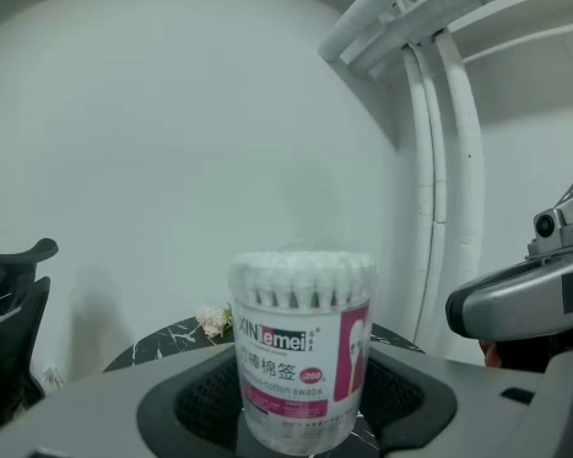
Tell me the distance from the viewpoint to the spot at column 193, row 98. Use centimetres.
64.9 centimeters

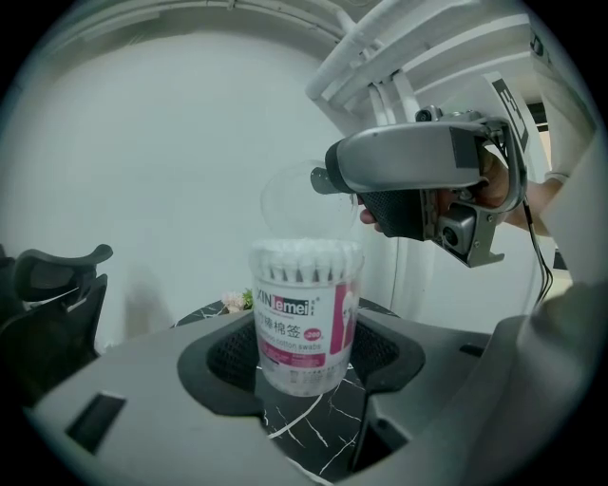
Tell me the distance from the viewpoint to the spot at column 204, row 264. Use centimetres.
60.1 centimeters

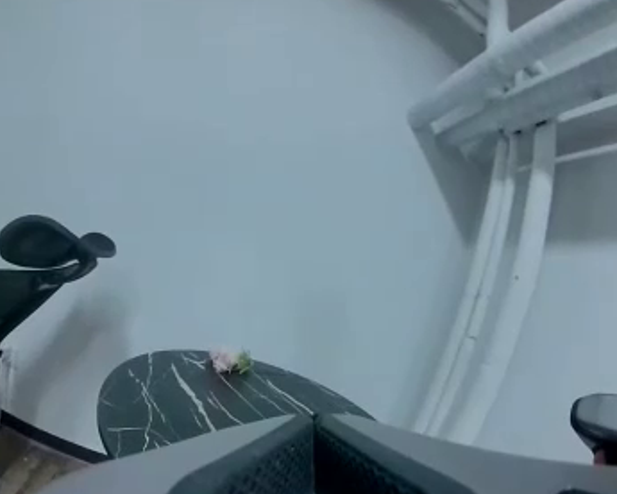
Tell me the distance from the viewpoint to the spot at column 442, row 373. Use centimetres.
92.4 centimeters

